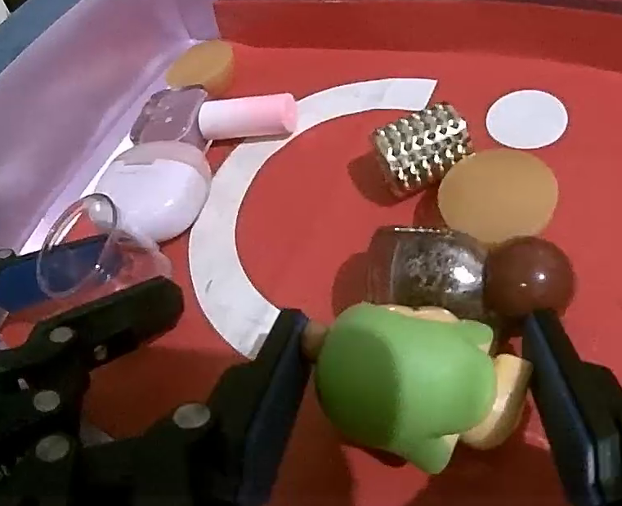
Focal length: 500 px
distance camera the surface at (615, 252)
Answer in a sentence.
The distance from the camera to the surface at (615, 252) is 5.4 in.
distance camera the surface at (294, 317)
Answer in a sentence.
The distance from the camera to the surface at (294, 317) is 4.5 in.
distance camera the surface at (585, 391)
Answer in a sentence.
The distance from the camera to the surface at (585, 391) is 3.1 in.
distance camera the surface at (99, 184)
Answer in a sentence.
The distance from the camera to the surface at (99, 184) is 7.8 in.
